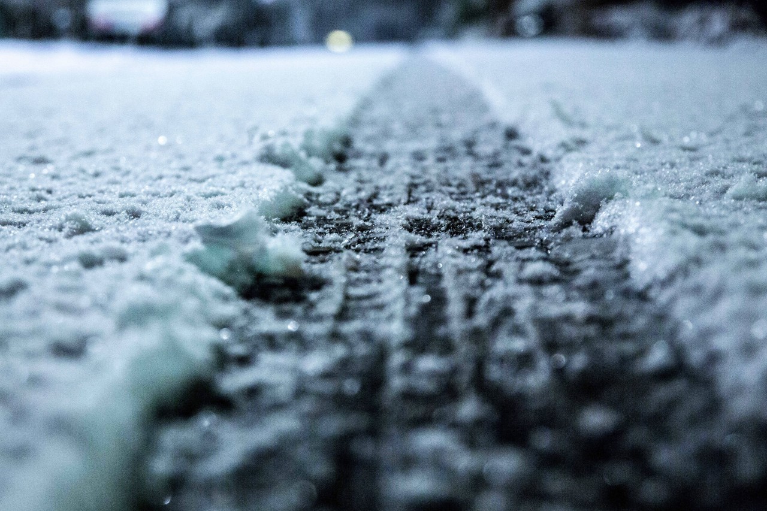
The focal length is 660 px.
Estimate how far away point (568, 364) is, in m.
0.293
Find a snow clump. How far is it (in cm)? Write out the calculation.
Location: (246, 253)
Edge pixels: (189, 251), (303, 257)
Apparent size = √((303 - 189)² + (257 - 251)²) = 114 px
Real size ≈ 6.5 cm
Depth = focal length · real size / apparent size = 660 · 6.5 / 114 = 37.6 cm
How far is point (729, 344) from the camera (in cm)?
27.9
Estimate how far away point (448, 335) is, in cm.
31.7
